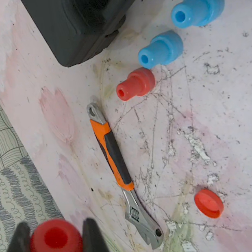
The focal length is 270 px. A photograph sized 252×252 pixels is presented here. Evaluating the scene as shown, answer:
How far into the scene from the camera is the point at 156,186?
37.9 cm

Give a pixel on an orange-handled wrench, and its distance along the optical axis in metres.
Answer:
(114, 154), 0.392 metres

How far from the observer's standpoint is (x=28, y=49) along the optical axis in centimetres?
45.7

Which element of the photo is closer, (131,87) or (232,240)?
(131,87)

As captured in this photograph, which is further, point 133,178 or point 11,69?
point 11,69

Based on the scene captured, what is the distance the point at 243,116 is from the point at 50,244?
214mm

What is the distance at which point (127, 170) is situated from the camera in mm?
406

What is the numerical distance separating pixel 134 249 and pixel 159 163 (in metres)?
0.196

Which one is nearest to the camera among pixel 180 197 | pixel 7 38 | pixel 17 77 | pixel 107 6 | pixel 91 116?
pixel 107 6

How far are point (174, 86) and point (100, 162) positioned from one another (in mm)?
201

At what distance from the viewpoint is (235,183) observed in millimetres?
297

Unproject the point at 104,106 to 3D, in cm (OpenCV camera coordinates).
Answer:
(-3.1, -2.6, 37.9)

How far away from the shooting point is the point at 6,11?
457 mm

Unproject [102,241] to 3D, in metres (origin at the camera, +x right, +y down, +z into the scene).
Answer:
(-0.008, 0.031, 0.088)

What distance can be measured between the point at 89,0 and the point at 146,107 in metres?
0.131

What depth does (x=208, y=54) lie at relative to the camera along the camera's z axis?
252 mm

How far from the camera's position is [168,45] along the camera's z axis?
252mm

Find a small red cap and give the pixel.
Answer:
(210, 203)

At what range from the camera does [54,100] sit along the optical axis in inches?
18.45
